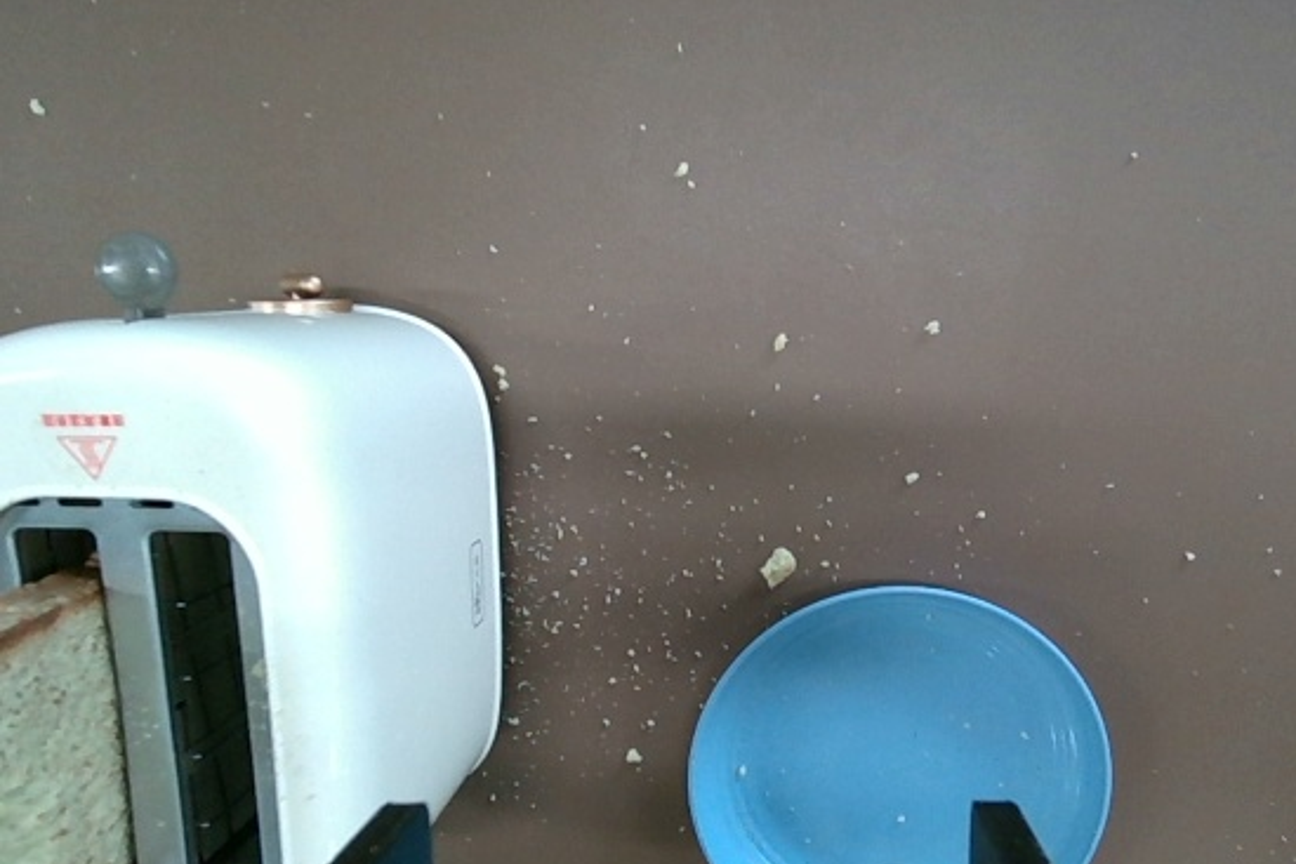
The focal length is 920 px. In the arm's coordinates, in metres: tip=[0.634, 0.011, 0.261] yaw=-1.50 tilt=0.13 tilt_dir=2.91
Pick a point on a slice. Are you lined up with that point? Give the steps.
Slice: pixel (64, 813)
Where the gripper would land: (762, 486)
Gap right in the image ≈ -0.201 m
Gap up in the image ≈ -0.055 m
Image right, in the arm's axes = (cos(yaw), sin(yaw)) = (cos(-1.50), sin(-1.50)) = (0.071, -0.997)
Image up, in the arm's axes = (-sin(yaw), cos(yaw)) = (0.997, 0.071)
Move = gap right × image right + gap up × image up = -0.201 × (0.071, -0.997) + (-0.055) × (0.997, 0.071) = (-0.069, 0.196) m
New position = tip + move = (0.634, 0.011) + (-0.069, 0.196) = (0.565, 0.207) m
Distance to move = √((-0.069)² + 0.196²) = 0.208 m
Lined up (within 0.02 m)? 0.208 ≥ 0.02, so no
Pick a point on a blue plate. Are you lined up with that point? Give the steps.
Blue plate: pixel (887, 707)
Where the gripper would land: (762, 486)
Gap right in the image ≈ 0.058 m
Gap up in the image ≈ -0.107 m
Image right, in the arm's axes = (cos(yaw), sin(yaw)) = (cos(-1.50), sin(-1.50)) = (0.071, -0.997)
Image up, in the arm's axes = (-sin(yaw), cos(yaw)) = (0.997, 0.071)
Move = gap right × image right + gap up × image up = 0.058 × (0.071, -0.997) + (-0.107) × (0.997, 0.071) = (-0.103, -0.065) m
New position = tip + move = (0.634, 0.011) + (-0.103, -0.065) = (0.531, -0.054) m
Distance to move = √((-0.103)² + (-0.065)²) = 0.122 m
Lined up (within 0.02 m)? 0.122 ≥ 0.02, so no
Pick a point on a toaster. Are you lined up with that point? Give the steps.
Toaster: pixel (269, 472)
Where the gripper would land: (762, 486)
Gap right in the image ≈ -0.138 m
Gap up in the image ≈ 0.044 m
Image right, in the arm's axes = (cos(yaw), sin(yaw)) = (cos(-1.50), sin(-1.50)) = (0.071, -0.997)
Image up, in the arm's axes = (-sin(yaw), cos(yaw)) = (0.997, 0.071)
Move = gap right × image right + gap up × image up = -0.138 × (0.071, -0.997) + 0.044 × (0.997, 0.071) = (0.034, 0.141) m
New position = tip + move = (0.634, 0.011) + (0.034, 0.141) = (0.668, 0.152) m
Distance to move = √(0.034² + 0.141²) = 0.145 m
Lined up (within 0.02 m)? 0.145 ≥ 0.02, so no
